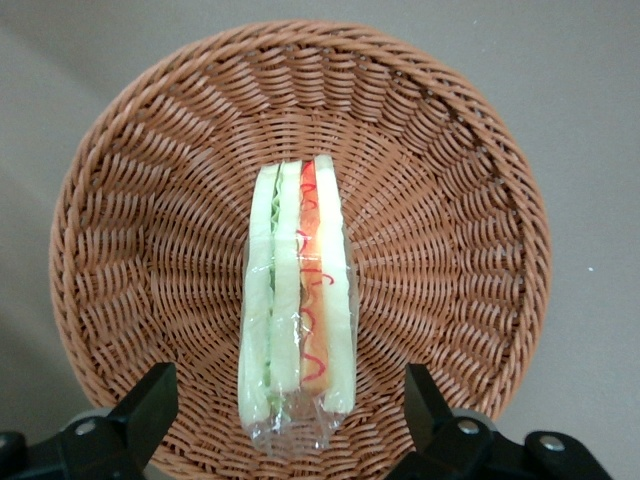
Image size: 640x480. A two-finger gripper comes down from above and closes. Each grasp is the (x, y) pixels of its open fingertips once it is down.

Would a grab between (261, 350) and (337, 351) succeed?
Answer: No

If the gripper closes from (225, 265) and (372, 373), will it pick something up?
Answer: No

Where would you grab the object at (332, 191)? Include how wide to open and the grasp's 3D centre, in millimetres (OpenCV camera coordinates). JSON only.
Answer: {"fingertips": [[209, 320], [391, 319]], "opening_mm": 88, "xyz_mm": [-11, 36, 186]}

